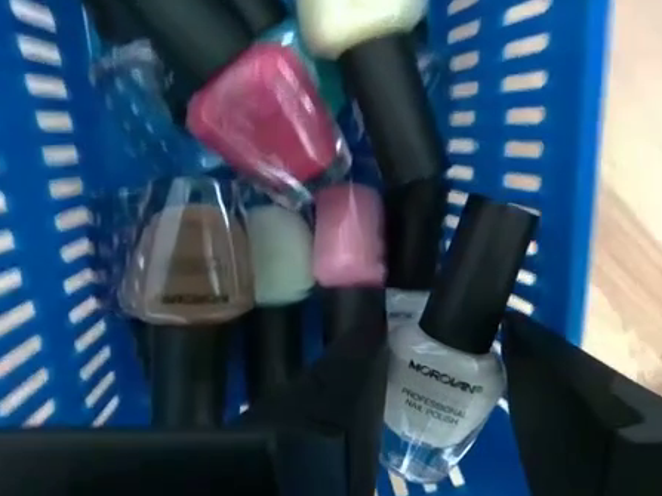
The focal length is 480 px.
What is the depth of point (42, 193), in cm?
9.6
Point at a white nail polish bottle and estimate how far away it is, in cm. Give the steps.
Position in the image: (447, 372)
Edges: (424, 482), (479, 195)
Apparent size = sqrt((479 - 424)^2 + (482 - 195)^2) = 292 px
Actual size ≈ 6.3 cm
Depth = focal length * actual size / apparent size = 480 * 6.3 / 292 = 10.4 cm
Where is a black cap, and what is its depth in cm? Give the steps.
Position in the image: (467, 302)
Edges: (450, 347), (505, 204)
Apparent size = sqrt((505 - 450)^2 + (347 - 204)^2) = 153 px
Actual size ≈ 3.1 cm
Depth = focal length * actual size / apparent size = 480 * 3.1 / 153 = 9.7 cm
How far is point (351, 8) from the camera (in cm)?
9.1
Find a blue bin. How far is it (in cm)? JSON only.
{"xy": [33, 364], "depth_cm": 9.2}
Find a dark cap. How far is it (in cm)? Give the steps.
Position in the image: (415, 202)
Edges: (387, 233), (442, 233)
Apparent size = 442 - 387 = 55 px
Actual size ≈ 1.3 cm
Depth = focal length * actual size / apparent size = 480 * 1.3 / 55 = 11.3 cm
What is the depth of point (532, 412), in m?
0.08
